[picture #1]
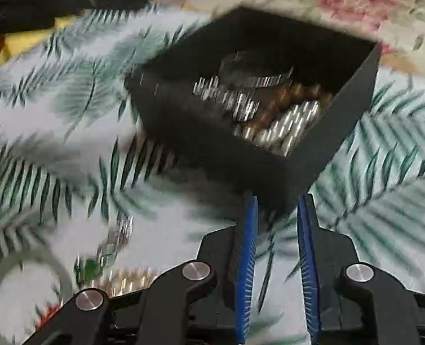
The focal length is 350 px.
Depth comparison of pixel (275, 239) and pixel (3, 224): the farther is pixel (3, 224).
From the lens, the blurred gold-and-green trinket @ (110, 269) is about 19.3 cm away.
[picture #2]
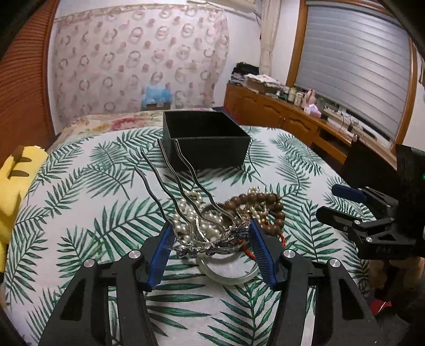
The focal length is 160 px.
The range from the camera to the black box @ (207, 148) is 23.6 cm.
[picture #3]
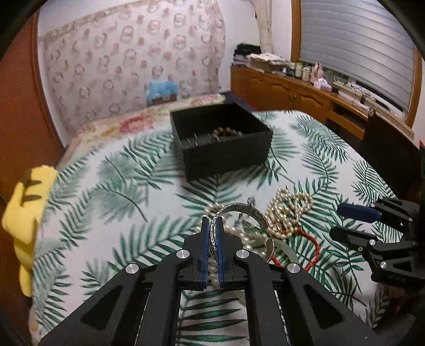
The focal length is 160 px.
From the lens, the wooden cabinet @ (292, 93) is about 121.6 cm away.
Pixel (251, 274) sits 6.4 cm from the camera.
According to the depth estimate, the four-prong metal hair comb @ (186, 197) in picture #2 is 20.5 cm from the camera.
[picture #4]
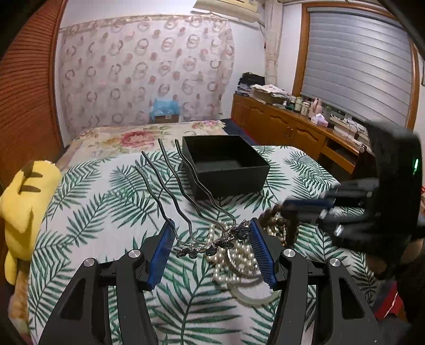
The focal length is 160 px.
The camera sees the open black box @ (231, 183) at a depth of 25.6 cm.
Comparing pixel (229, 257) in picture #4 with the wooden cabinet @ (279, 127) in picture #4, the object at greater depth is the wooden cabinet @ (279, 127) in picture #4.
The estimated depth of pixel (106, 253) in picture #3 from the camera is 14.6 cm.
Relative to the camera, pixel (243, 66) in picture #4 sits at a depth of 189.7 cm.
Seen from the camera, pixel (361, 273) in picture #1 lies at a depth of 7.4 cm.
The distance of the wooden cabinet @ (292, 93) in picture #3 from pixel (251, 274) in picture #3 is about 160.2 cm.
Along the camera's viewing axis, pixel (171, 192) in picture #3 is 21.0 cm out.
